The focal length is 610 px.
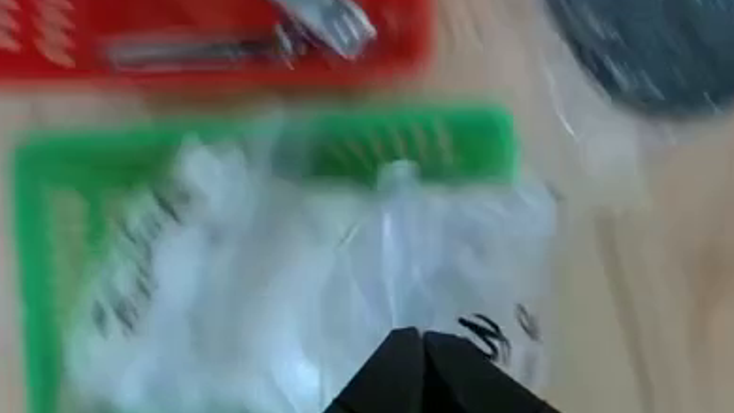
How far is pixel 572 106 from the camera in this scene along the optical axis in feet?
0.729

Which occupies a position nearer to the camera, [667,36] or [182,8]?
[667,36]

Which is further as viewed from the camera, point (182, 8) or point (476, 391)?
point (182, 8)

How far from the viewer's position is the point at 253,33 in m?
0.229

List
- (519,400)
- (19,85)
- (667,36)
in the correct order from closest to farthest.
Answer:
(519,400) < (19,85) < (667,36)

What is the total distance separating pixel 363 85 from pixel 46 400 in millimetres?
152

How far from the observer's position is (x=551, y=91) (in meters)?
0.223

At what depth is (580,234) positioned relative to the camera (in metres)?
0.222

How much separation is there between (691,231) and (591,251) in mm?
35

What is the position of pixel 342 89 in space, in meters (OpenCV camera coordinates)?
(-0.009, -0.043, 0.231)

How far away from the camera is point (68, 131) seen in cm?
24.6

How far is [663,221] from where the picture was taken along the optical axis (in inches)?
8.63

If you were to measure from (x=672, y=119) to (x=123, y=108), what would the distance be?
8.06 inches

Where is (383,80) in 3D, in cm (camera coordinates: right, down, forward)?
(0.6, -4.6, 22.8)

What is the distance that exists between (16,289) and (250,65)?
0.445 ft

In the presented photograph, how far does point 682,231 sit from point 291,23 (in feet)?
0.519

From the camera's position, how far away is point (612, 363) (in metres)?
0.222

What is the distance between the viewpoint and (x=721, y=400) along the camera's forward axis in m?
0.217

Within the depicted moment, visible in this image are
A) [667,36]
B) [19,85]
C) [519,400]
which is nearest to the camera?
[519,400]

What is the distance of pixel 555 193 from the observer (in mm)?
222

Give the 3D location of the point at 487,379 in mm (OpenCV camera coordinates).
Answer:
(16, 23, 81)

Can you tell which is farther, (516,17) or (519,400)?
(516,17)

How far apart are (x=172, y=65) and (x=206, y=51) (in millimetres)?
15
